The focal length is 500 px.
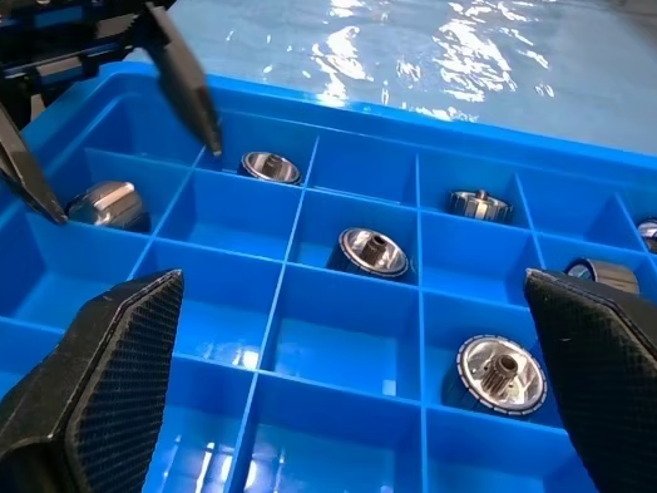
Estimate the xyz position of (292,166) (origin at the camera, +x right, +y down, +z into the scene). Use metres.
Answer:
(-0.019, -0.042, 0.257)

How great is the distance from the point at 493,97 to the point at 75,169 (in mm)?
341

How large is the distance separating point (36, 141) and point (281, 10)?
1.235 ft

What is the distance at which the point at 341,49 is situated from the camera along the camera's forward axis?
45.4 cm

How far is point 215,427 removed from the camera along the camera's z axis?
6.77 inches

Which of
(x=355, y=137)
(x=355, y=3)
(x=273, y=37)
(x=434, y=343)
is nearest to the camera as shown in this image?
(x=434, y=343)

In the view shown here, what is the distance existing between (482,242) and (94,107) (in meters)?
0.20

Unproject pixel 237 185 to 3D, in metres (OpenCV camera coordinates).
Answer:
(-0.042, -0.029, 0.226)

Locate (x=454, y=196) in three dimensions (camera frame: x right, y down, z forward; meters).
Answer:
(0.065, -0.026, 0.258)

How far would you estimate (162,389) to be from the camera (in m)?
0.09

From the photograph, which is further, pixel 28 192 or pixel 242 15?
pixel 242 15

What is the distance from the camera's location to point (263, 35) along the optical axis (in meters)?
0.46

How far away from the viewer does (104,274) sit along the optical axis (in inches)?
8.01

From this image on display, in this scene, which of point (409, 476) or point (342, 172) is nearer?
point (409, 476)

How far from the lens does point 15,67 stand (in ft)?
0.62

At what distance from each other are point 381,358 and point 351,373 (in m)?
0.02

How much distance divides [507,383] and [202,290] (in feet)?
0.40

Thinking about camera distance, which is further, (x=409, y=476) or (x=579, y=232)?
(x=579, y=232)

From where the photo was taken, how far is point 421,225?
0.23 meters

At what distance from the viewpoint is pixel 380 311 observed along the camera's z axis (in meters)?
0.20

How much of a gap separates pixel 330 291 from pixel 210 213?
7.7 cm

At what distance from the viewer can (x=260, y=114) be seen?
0.25 meters

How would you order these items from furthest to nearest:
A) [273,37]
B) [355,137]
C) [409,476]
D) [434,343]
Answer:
[273,37], [355,137], [434,343], [409,476]
